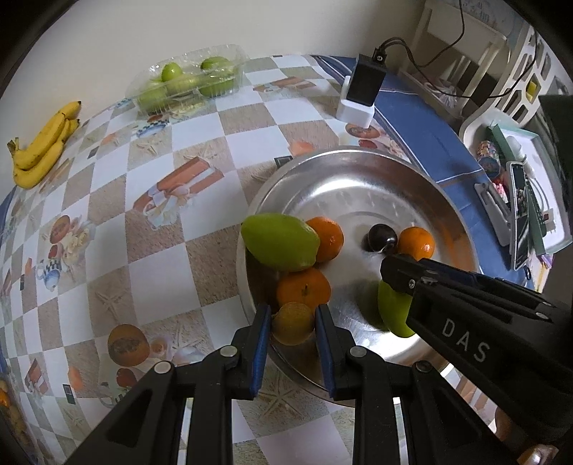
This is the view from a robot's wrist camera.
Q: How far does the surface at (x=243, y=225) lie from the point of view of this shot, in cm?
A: around 14.1 cm
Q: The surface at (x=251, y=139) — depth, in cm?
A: around 23.1 cm
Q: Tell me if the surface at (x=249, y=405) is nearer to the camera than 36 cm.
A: yes
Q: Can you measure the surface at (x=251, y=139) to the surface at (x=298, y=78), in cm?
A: around 19.1 cm
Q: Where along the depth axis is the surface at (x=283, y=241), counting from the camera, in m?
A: around 0.139 m
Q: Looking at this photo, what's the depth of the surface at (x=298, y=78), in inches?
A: around 11.6 in
